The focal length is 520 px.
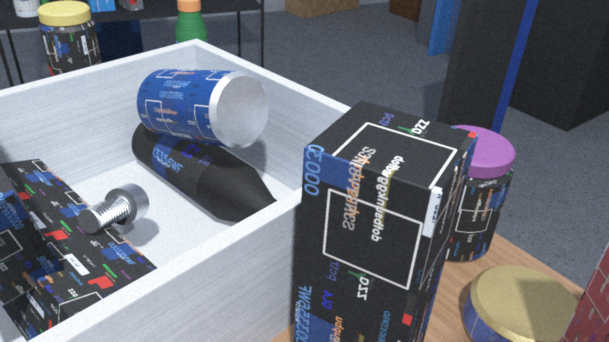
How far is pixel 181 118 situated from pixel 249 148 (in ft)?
0.483

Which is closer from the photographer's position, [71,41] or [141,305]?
[141,305]

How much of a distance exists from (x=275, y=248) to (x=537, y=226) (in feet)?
5.065

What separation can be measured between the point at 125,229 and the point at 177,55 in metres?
0.206

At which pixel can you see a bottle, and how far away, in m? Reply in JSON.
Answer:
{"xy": [204, 174], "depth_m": 0.487}

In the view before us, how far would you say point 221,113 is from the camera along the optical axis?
42.3cm

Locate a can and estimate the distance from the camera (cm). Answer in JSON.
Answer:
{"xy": [204, 106], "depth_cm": 42.3}

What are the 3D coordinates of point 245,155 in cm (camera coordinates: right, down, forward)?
(-6.8, -1.8, 59.8)

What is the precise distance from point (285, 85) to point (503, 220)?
1391 mm

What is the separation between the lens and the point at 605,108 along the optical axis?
238.8 cm

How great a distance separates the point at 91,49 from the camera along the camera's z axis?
617mm

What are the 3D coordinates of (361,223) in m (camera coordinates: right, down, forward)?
(0.030, 0.028, 0.274)

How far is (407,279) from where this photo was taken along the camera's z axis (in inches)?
10.88

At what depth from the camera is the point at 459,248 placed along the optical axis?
0.466 metres

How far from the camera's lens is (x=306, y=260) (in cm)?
31.1

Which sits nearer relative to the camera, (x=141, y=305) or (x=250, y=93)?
(x=141, y=305)

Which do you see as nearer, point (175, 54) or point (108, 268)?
point (108, 268)

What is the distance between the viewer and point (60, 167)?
529 millimetres

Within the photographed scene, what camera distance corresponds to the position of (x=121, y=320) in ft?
0.889

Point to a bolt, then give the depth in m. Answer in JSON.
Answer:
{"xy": [115, 209], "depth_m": 0.399}
